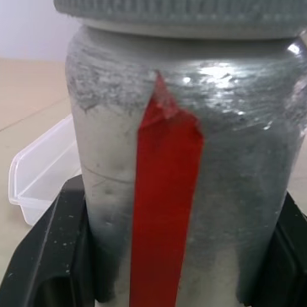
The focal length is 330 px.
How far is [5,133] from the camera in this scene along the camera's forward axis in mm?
363

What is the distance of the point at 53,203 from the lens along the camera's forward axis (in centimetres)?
7.3

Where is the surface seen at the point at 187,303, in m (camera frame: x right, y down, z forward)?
(0.007, 0.031, 0.067)

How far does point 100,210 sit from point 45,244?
0.040ft

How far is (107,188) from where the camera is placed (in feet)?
0.197

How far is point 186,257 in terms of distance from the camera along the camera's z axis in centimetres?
6.1

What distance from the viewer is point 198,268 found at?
63 millimetres

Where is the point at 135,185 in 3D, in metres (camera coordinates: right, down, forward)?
(-0.003, 0.005, 0.057)

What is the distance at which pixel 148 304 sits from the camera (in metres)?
0.067

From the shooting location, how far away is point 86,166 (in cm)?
6.2

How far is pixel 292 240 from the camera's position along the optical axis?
66mm

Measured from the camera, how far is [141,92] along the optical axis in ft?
0.182

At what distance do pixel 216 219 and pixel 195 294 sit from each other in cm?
1.9

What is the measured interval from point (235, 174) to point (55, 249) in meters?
0.035

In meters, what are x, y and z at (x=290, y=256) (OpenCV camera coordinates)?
(0.026, 0.019, 0.063)

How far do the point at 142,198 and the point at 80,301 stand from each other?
0.075 ft
